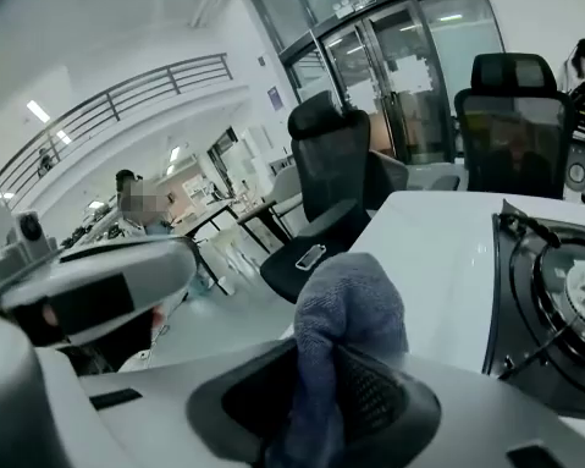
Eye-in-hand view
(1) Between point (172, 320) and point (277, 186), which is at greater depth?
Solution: Point (172, 320).
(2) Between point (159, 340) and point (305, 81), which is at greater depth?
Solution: Point (305, 81).
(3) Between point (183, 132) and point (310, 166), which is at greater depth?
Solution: Point (183, 132).
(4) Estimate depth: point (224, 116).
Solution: About 4.30 metres.
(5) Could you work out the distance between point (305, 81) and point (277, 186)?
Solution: About 2.94 metres.
